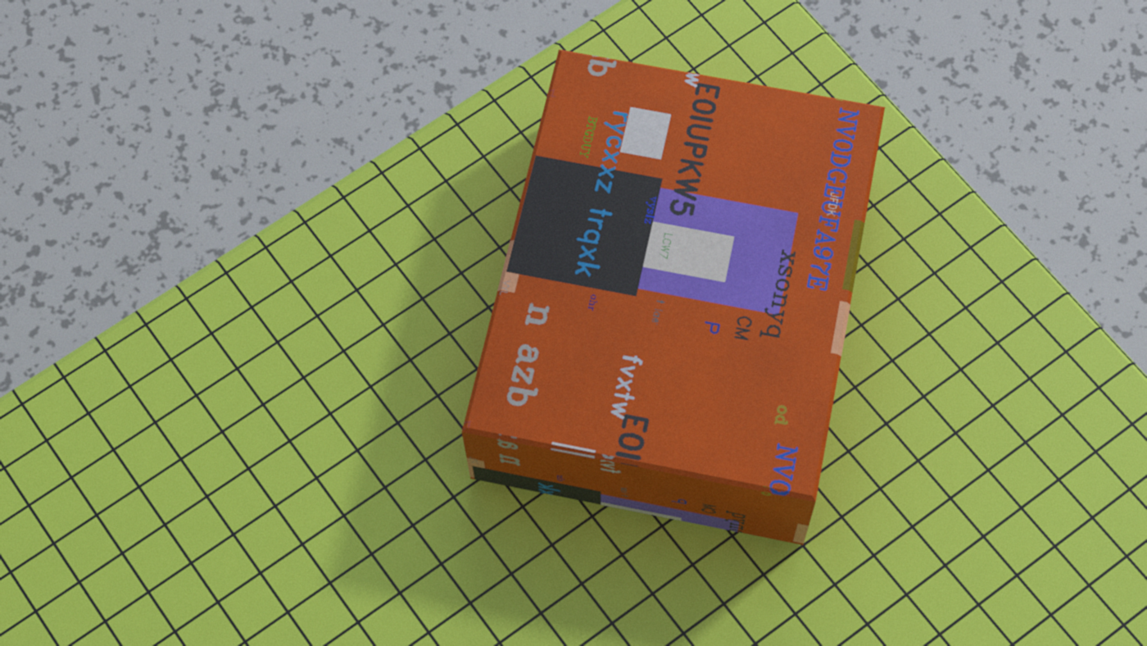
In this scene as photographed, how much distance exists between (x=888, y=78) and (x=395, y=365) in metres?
0.859

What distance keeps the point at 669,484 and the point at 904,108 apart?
87.2cm

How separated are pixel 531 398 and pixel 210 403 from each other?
0.072 m

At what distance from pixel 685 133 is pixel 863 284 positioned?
51mm

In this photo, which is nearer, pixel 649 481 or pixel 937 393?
pixel 649 481

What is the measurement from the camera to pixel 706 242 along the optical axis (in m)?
0.387

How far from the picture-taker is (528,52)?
1.233m

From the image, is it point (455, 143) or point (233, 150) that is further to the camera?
point (233, 150)

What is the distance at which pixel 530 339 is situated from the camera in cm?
37.9

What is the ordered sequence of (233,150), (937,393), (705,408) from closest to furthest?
(705,408), (937,393), (233,150)

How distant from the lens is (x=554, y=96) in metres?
0.401

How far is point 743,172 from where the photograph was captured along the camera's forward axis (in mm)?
393

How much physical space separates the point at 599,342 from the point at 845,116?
6.9 centimetres

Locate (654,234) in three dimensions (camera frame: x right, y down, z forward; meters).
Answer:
(0.016, -0.017, 0.388)

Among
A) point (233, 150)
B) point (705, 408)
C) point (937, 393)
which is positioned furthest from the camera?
point (233, 150)

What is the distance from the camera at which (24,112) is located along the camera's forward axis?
1221 mm

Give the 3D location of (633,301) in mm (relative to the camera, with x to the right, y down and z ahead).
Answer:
(11, -4, 382)

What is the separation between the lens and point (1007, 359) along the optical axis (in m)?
0.406

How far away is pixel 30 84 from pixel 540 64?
0.862 metres

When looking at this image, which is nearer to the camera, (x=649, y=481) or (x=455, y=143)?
(x=649, y=481)

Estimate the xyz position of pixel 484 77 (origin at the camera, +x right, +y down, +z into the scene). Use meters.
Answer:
(-0.054, -0.150, 1.226)

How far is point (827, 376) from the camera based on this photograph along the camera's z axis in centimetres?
37.5

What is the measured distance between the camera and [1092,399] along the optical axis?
1.319 feet
